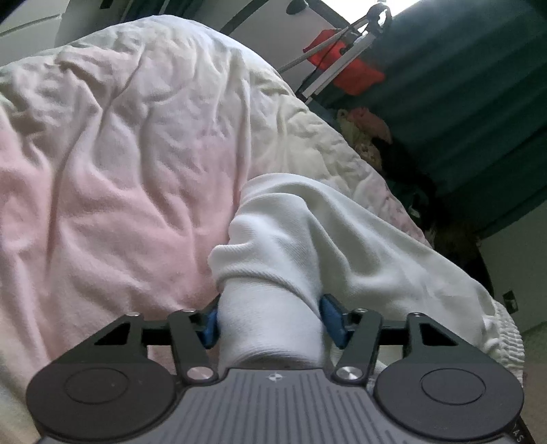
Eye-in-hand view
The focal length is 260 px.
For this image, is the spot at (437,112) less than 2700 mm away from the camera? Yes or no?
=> Yes
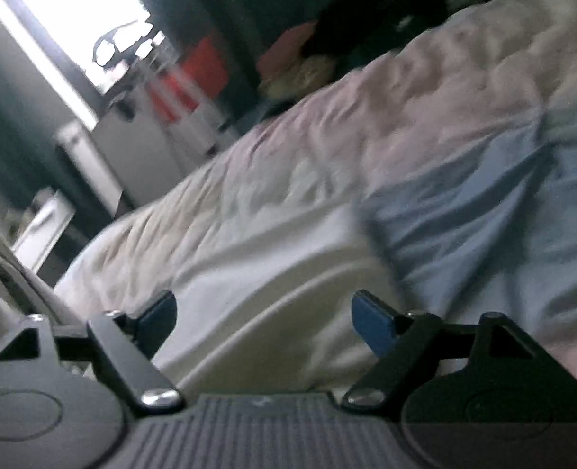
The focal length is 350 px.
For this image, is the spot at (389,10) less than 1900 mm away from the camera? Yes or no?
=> Yes
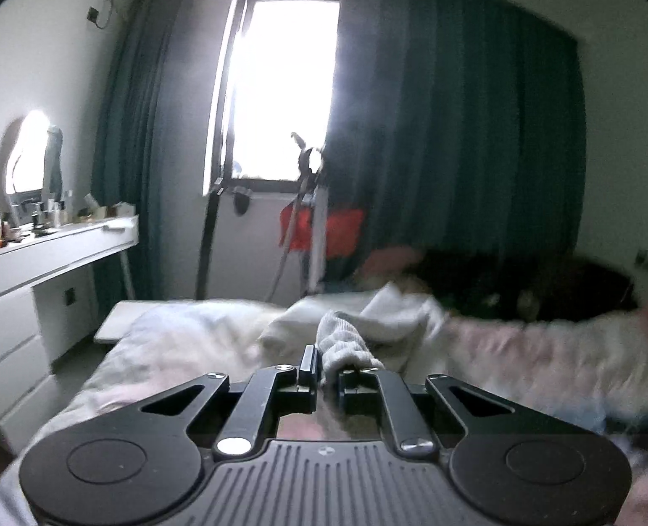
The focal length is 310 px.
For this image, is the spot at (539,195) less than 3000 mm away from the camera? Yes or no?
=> Yes
